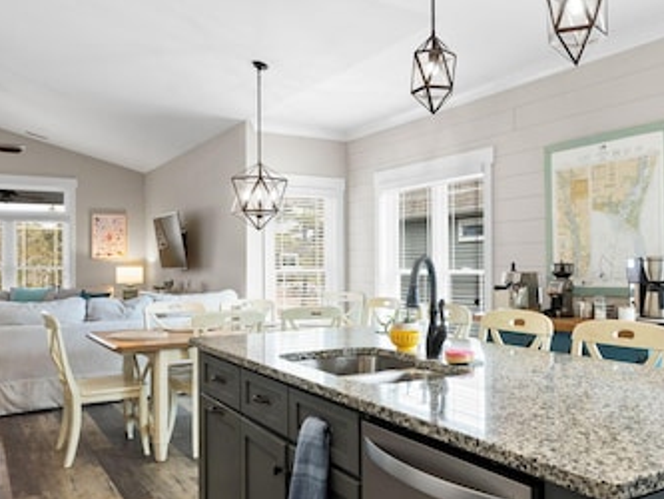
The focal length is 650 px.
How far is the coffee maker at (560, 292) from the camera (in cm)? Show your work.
Edges: (561, 260), (560, 316)
Physical span: about 37.4 cm
Span in the image = sqrt((561 - 560)^2 + (316 - 260)^2) = 56 px
Depth = focal length * physical span / span in the image = 650 * 37.4 / 56 = 434.1 cm
